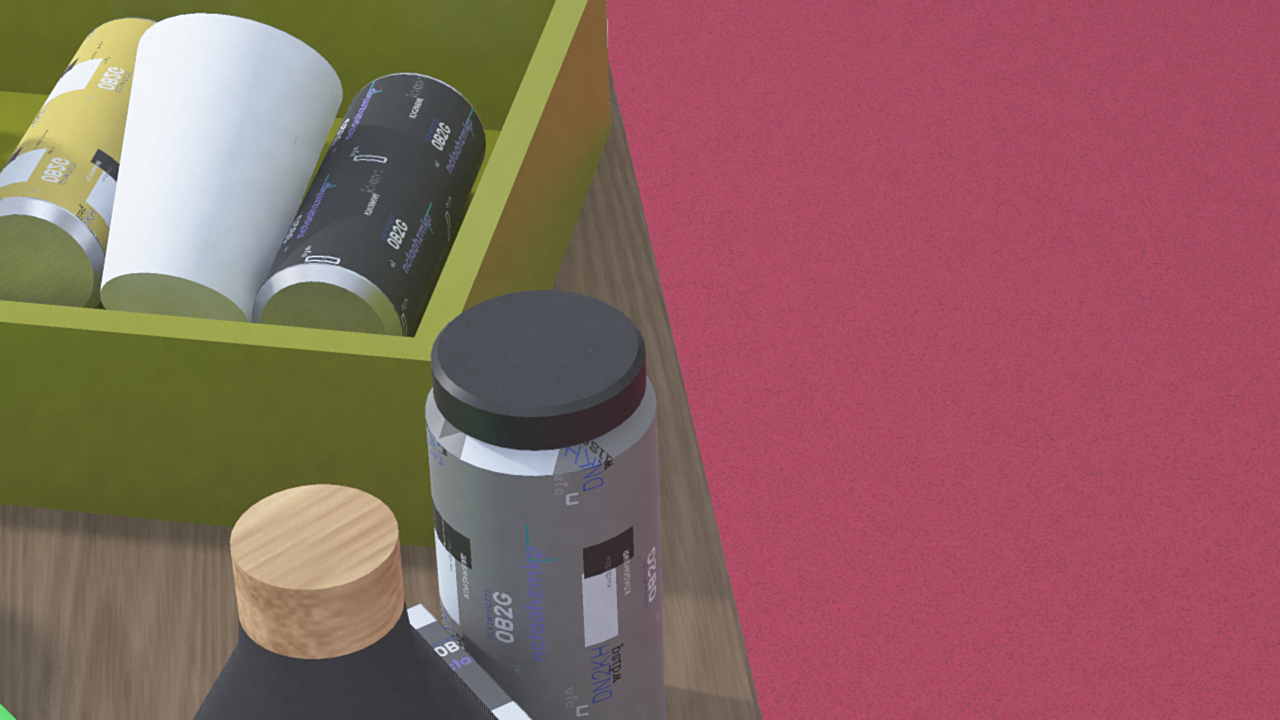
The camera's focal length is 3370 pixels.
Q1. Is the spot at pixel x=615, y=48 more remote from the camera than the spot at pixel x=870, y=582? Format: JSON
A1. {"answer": true}

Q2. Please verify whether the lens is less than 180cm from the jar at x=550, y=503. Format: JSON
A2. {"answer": true}

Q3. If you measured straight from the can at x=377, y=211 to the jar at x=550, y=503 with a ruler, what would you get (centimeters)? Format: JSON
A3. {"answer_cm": 25.9}

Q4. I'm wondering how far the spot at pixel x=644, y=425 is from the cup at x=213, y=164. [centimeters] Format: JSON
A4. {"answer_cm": 26.6}

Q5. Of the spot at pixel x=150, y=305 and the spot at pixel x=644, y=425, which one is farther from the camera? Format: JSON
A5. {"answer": "spot at pixel x=150, y=305"}

